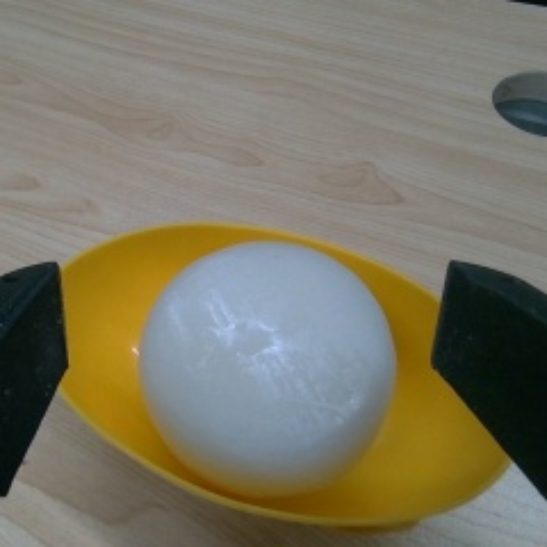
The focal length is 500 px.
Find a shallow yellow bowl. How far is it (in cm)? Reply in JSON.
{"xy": [431, 461], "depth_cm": 12.6}
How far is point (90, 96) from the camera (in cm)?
28.6
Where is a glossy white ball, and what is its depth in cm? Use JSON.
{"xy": [267, 347], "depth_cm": 12.0}
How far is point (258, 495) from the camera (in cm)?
11.7
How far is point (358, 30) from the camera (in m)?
0.296
